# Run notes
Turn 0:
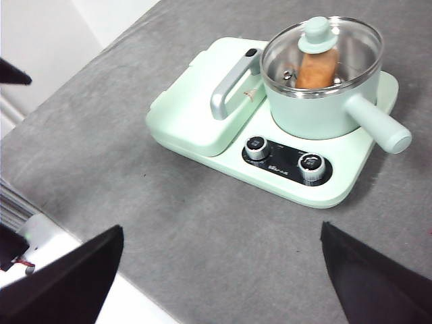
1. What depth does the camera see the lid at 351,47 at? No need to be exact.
42 centimetres
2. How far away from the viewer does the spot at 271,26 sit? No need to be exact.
75 centimetres
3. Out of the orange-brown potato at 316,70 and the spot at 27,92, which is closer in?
The orange-brown potato at 316,70
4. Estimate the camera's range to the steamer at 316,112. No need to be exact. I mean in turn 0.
39 centimetres
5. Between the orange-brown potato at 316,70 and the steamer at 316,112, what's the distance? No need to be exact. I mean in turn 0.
6 centimetres
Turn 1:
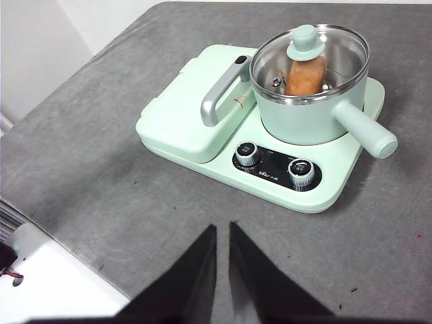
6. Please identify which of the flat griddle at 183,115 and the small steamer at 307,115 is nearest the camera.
The small steamer
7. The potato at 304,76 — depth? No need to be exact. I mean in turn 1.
41 centimetres
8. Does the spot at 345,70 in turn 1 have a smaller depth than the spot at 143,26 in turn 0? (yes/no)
Yes
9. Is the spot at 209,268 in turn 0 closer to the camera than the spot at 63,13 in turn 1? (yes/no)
Yes
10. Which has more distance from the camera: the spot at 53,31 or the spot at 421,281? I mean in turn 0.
The spot at 53,31
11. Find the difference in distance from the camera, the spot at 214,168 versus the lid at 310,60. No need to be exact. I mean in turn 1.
6 centimetres
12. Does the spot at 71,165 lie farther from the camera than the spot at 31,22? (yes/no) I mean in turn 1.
No
